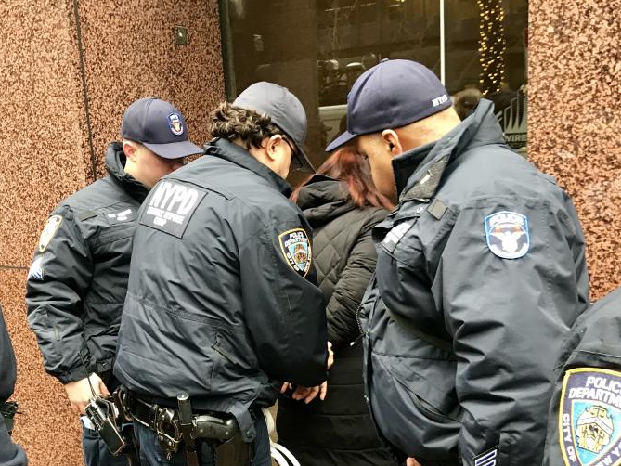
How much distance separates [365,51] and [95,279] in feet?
5.92

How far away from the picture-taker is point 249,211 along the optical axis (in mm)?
2261

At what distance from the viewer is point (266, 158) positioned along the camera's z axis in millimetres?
2548

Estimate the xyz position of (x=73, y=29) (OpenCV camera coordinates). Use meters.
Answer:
(-1.20, -1.03, 3.47)

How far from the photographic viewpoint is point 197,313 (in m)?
2.25

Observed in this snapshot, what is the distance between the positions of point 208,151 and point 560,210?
139cm

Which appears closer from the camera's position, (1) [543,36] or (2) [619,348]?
(2) [619,348]

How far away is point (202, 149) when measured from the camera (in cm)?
292

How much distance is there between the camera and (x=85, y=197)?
10.1 ft

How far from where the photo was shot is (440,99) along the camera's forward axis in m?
1.98

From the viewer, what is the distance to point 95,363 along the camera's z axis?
296cm

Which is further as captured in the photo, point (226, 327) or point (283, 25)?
point (283, 25)

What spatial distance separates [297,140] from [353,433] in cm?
116

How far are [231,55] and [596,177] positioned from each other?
251 centimetres

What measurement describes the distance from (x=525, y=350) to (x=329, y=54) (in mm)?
2598

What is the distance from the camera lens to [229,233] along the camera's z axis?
7.40 ft

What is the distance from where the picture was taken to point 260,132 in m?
2.50

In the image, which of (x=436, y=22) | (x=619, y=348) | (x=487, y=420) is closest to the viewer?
(x=619, y=348)

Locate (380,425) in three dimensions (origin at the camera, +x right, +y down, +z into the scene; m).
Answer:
(0.20, 0.55, 1.88)

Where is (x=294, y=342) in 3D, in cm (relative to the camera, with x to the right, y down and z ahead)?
(-5, 38, 231)

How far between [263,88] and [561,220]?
134 cm

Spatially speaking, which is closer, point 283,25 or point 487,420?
point 487,420

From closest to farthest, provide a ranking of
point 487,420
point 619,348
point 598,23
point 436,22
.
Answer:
point 619,348 → point 487,420 → point 598,23 → point 436,22
